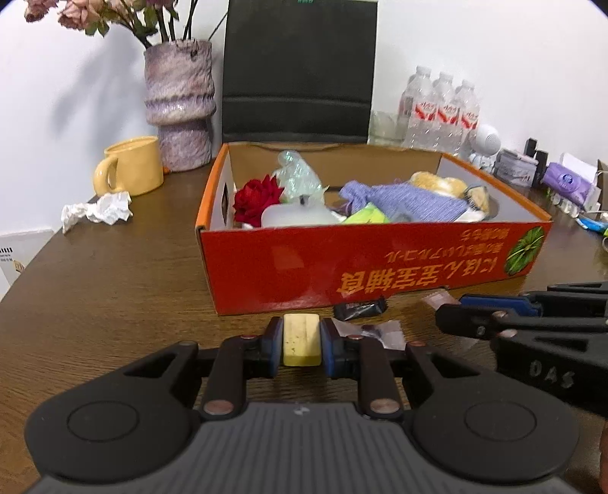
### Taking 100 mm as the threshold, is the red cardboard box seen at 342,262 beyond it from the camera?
yep

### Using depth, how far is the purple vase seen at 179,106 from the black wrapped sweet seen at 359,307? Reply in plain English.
Estimated: 423 mm.

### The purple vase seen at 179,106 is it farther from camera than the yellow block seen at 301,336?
yep

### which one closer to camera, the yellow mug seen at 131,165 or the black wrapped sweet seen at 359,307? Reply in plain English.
Should be the black wrapped sweet.

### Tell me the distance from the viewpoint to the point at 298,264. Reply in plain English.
Roughly 177 mm from the viewpoint.

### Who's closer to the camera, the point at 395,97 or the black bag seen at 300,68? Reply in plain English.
The black bag seen at 300,68 is closest.

